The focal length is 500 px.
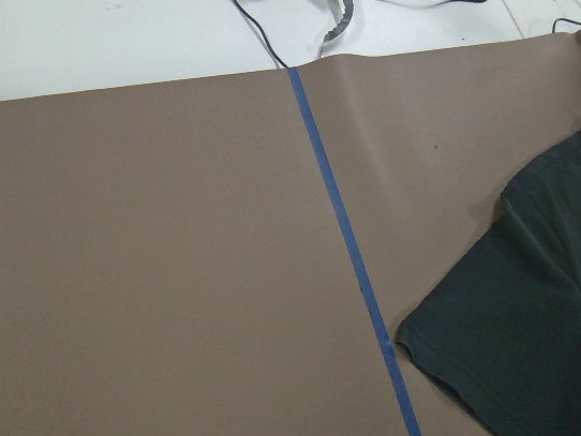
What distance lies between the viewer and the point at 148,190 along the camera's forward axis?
427mm

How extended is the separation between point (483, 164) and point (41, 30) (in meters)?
0.521

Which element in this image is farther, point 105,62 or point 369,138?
point 105,62

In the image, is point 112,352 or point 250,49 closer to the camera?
point 112,352

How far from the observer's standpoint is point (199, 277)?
40.7 cm

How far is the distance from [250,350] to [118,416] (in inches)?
4.11

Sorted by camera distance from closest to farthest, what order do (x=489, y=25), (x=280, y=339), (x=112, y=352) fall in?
(x=112, y=352) < (x=280, y=339) < (x=489, y=25)

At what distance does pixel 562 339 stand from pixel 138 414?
0.362 m

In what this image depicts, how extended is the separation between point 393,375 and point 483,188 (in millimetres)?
209

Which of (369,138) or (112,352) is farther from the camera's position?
(369,138)

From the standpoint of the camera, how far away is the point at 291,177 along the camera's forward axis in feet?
1.495

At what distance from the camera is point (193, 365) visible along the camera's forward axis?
38.0 centimetres

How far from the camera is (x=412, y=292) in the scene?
0.434m

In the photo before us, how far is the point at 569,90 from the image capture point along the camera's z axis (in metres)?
0.558

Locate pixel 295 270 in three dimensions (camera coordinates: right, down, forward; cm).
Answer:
(0.4, 4.5, 42.3)

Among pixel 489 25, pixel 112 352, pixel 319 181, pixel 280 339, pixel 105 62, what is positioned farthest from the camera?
pixel 489 25

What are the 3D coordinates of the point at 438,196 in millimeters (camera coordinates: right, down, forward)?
(143, -21, 476)

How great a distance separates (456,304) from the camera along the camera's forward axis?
43.5 cm

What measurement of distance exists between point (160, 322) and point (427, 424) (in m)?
0.225

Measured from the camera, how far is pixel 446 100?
521 millimetres

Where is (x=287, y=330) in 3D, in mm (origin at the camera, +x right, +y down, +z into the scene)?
(-2, 91, 402)

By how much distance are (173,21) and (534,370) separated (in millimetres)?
556

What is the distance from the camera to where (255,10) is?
2.160ft
